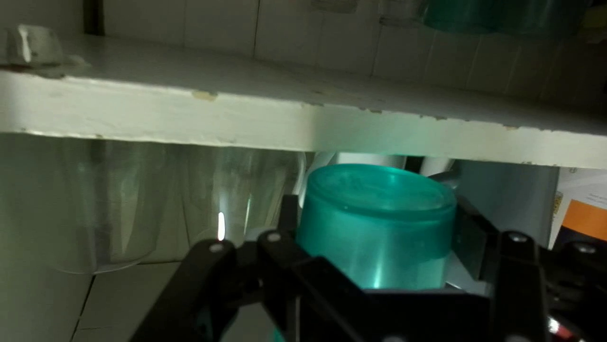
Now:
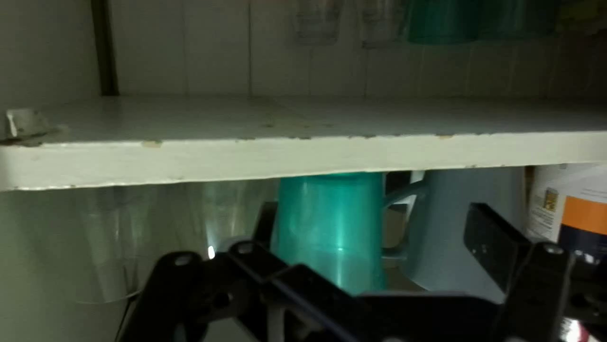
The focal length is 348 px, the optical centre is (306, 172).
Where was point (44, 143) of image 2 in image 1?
[68, 76]
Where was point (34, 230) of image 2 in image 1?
[13, 185]
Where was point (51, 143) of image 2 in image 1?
[77, 77]
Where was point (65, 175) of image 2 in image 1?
[91, 121]
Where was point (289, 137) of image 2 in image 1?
[360, 108]
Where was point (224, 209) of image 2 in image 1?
[240, 181]
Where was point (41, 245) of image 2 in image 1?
[19, 203]
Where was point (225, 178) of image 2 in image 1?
[282, 148]
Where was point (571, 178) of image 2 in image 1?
[579, 183]
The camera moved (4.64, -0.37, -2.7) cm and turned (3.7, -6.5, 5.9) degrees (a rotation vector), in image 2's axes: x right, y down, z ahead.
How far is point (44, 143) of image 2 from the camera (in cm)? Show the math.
In image 1: (68, 76)
Lens distortion: small
Corrected for the turn = (68, 76) rotated by (-3.7, 6.5, -5.9) degrees = (118, 126)
Shift in x = 118 - 44 = 74 px
Pixels from centre = 118 - 306 = -188 px
Depth = (focal length × move right - pixels from centre × move ahead) / shift = (348 × 4.64 - (-188) × (-2.7)) / 74 = (1614.72 - 507.6) / 74 = 1107.12 / 74 = 15.0 cm
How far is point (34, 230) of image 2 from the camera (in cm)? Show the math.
In image 1: (13, 185)
Lens distortion: small
Corrected for the turn = (13, 185) rotated by (-3.7, 6.5, -5.9) degrees = (77, 232)
Shift in x = 77 - 34 = 43 px
Pixels from centre = 77 - 306 = -229 px
Depth = (focal length × move right - pixels from centre × move ahead) / shift = (348 × 4.64 - (-229) × (-2.7)) / 43 = (1614.72 - 618.3) / 43 = 996.42 / 43 = 23.2 cm
